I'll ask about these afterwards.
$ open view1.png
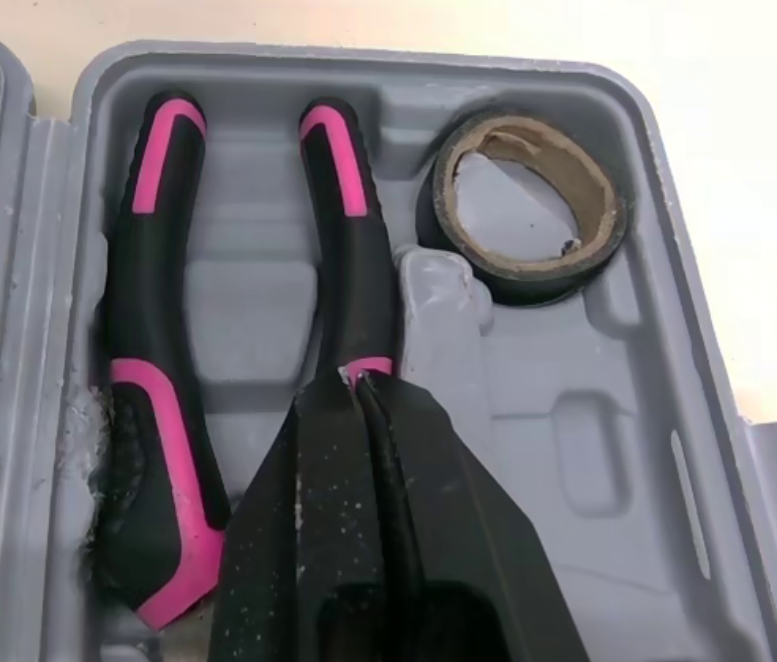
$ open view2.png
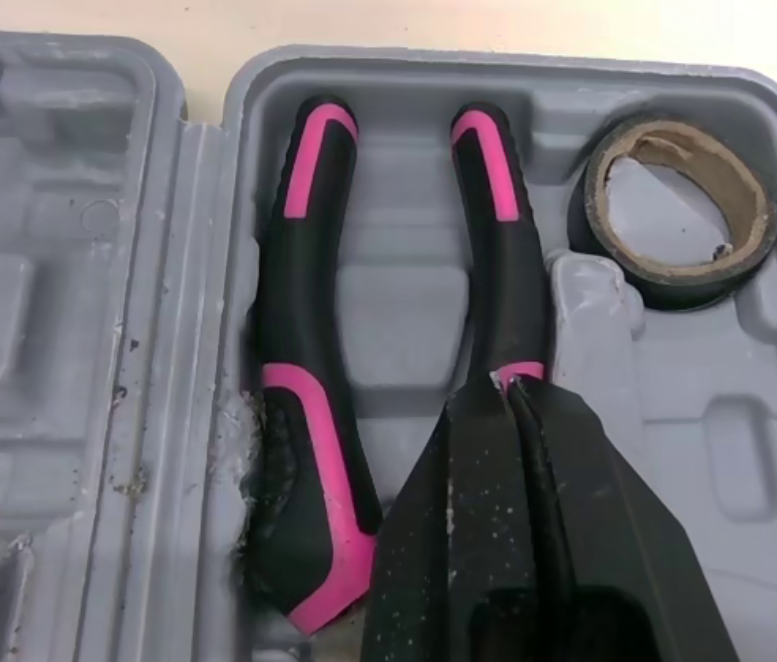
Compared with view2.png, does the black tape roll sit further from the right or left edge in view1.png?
right
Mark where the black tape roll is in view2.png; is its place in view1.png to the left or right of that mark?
left
